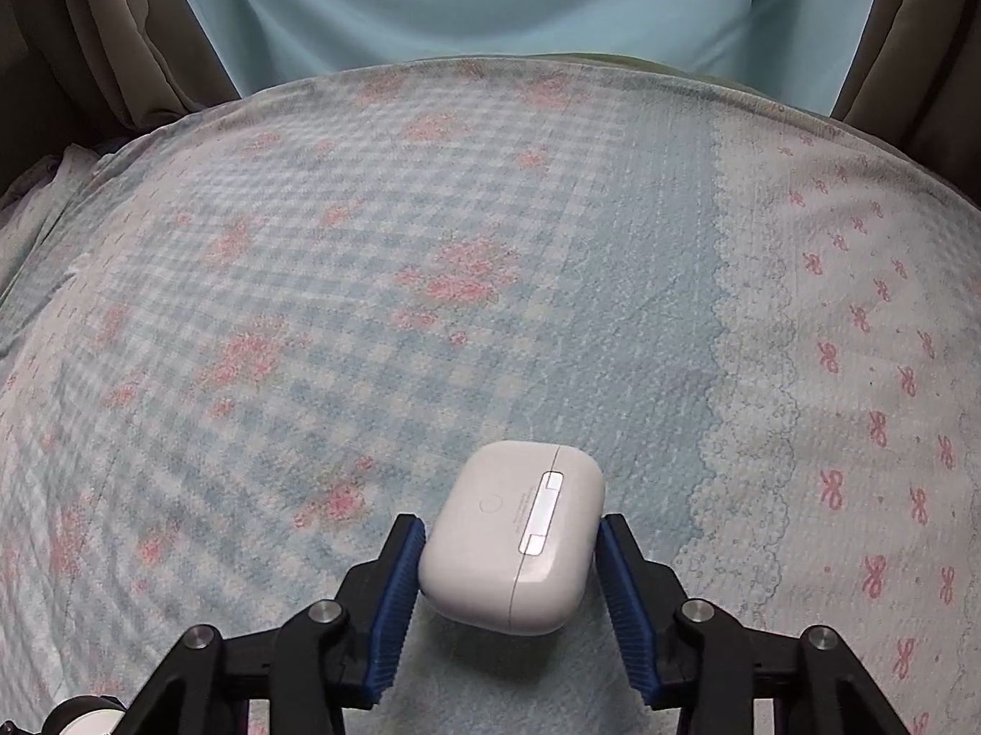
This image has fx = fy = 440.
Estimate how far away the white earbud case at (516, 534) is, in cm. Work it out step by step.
Real size: about 3.9 cm
Endpoints: (439, 516), (592, 553)
Apparent size = sqrt((592 - 439)^2 + (553 - 516)^2) = 157 px
Depth = focal length * real size / apparent size = 440 * 3.9 / 157 = 10.9 cm
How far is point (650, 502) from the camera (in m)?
0.137
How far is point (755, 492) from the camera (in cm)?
13.3
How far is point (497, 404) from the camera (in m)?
0.158
